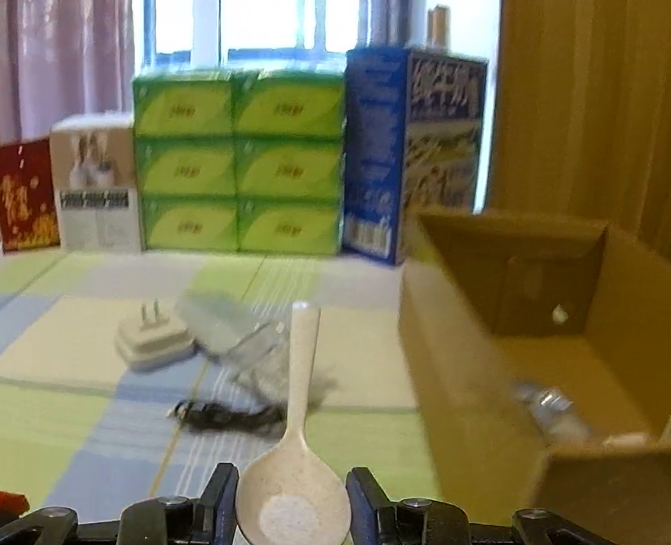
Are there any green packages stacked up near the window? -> Yes, several green packages are stacked there.
Camera-to-point [237, 314] range (inches)? -> 19
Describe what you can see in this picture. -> A gripper holds a pale spoon above a table with a checked cloth, where a white plug adapter, a dark cable, clear plastic and an open box lie in front of a row of colourful packages by a window.
Quick one: how much further out is the cardboard box at [651, 500] than the spoon at [294, 500] (inches)? -> 2
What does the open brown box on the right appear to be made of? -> It appears to be made of cardboard.
what is distance between the cardboard box at [651, 500] and point [589, 386]
Give it in inches. -> 11
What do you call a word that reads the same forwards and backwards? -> It is called a palindrome.
